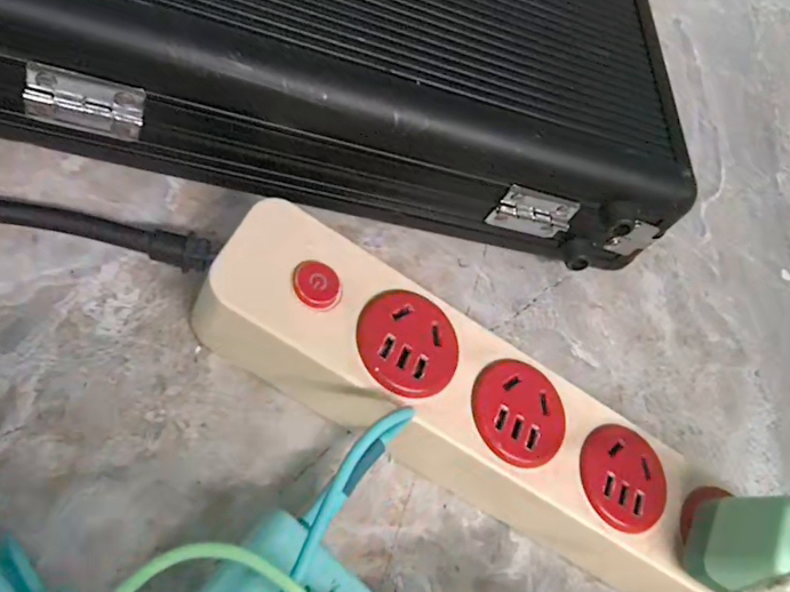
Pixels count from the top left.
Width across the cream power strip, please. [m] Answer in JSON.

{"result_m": 0.051}

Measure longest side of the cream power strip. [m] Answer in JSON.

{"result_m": 0.182}

